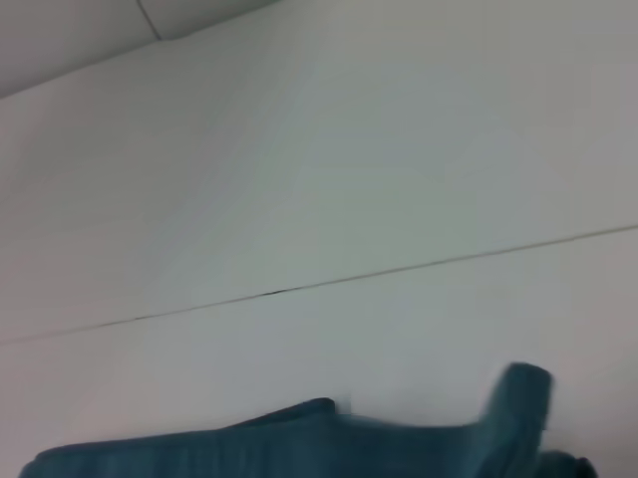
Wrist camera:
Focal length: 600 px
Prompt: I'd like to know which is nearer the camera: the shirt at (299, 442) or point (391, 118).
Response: Between the shirt at (299, 442) and point (391, 118), the one more in the foreground is the shirt at (299, 442).

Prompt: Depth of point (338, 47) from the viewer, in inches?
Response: The range from the camera to point (338, 47) is 25.4 inches.

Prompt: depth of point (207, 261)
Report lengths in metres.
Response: Point (207, 261) appears at a camera distance of 0.457 metres.

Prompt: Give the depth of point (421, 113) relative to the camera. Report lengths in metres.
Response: In this image, the depth of point (421, 113) is roughly 0.491 metres.

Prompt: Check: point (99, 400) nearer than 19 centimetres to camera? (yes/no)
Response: No

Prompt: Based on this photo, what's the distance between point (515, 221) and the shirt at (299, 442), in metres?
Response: A string stretched from point (515, 221) to the shirt at (299, 442) would measure 0.181 metres.

